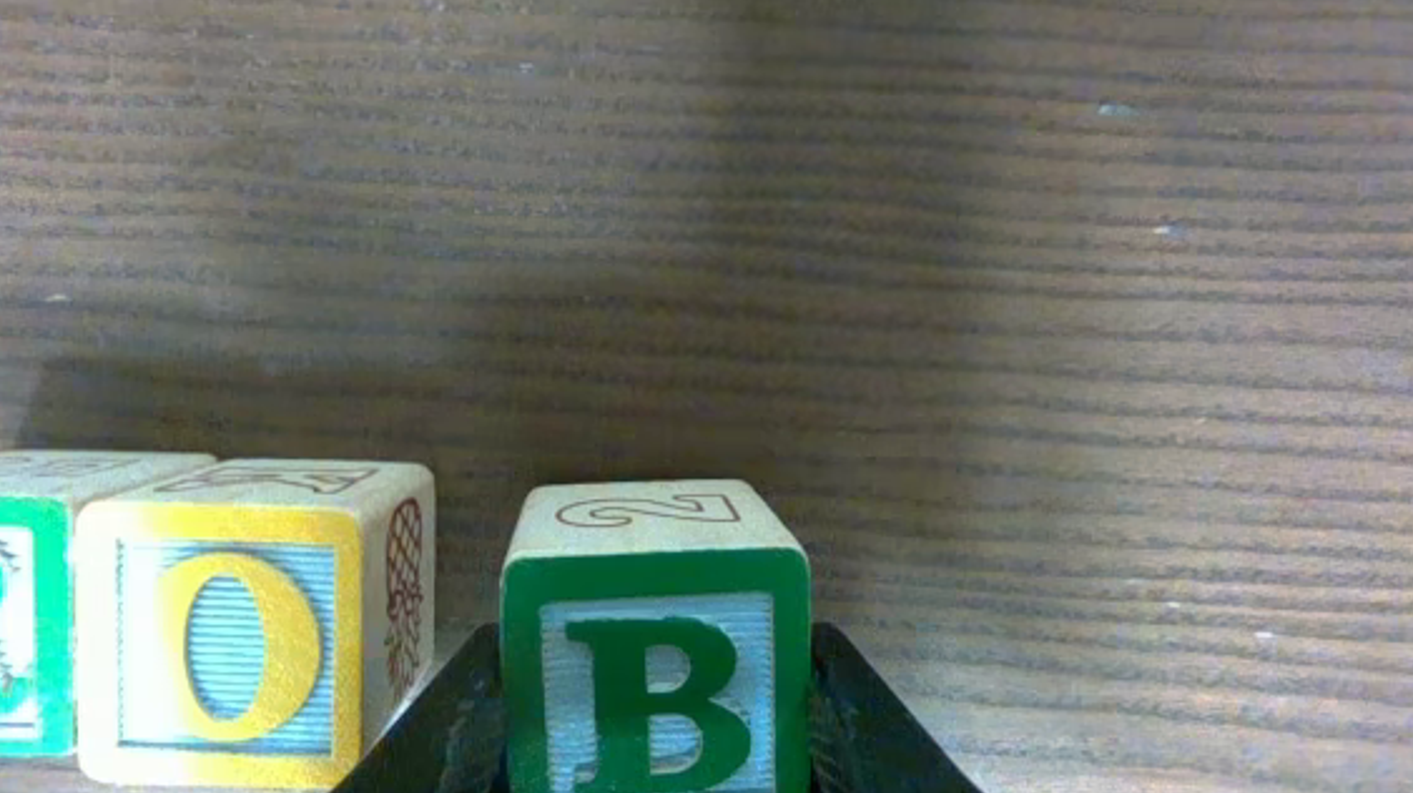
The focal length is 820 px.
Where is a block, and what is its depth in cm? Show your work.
Position in the image: (653, 575)
Edges: (502, 660), (809, 655)
Size in pixels = √((809 - 502)² + (660 - 655)²) = 307 px
Real size ≈ 2.9 cm
Depth = focal length · real size / size in pixels = 820 · 2.9 / 307 = 7.7 cm
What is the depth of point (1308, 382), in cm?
11.1
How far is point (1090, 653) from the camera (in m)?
0.11
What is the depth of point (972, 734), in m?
0.11
